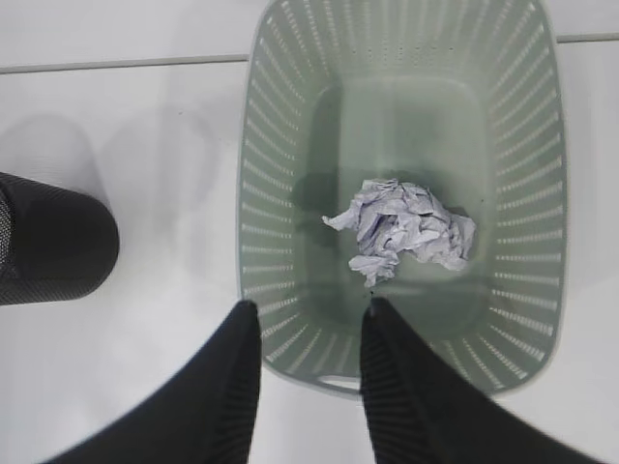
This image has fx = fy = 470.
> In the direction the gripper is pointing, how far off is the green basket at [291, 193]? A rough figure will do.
roughly 0.20m
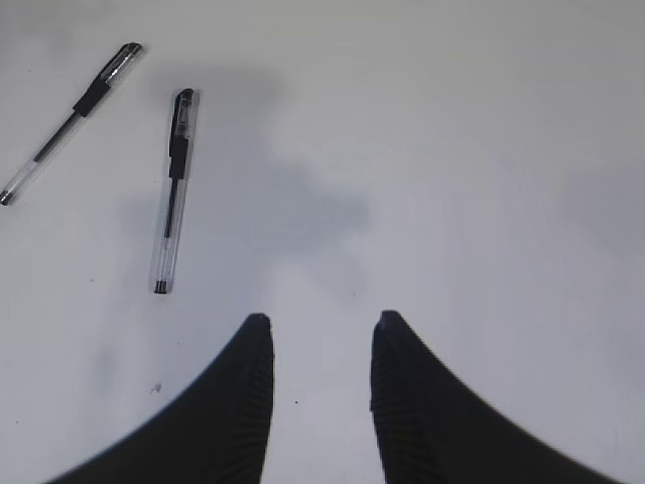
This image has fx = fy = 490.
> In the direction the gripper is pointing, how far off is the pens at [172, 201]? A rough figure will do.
roughly 0.23m
